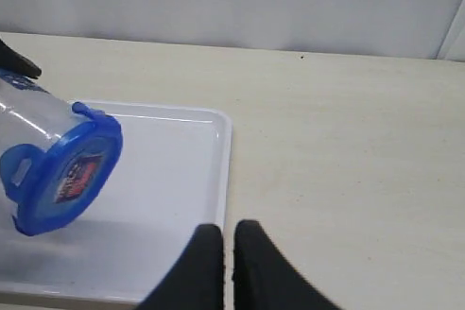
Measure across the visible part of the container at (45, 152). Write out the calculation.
True size: about 6.6 cm
Edges: (1, 199), (52, 96)
Size in the image = sqrt((52 - 1)^2 + (199 - 96)^2) = 115 px
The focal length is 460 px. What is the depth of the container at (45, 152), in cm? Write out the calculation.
Distance = focal length * true size / size in the image = 460 * 6.6 / 115 = 26.4 cm
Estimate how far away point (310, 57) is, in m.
0.715
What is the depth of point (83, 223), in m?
0.398
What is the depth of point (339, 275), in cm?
36.4
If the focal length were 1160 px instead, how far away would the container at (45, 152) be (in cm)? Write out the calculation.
Distance = focal length * true size / size in the image = 1160 * 6.6 / 115 = 66.6 cm
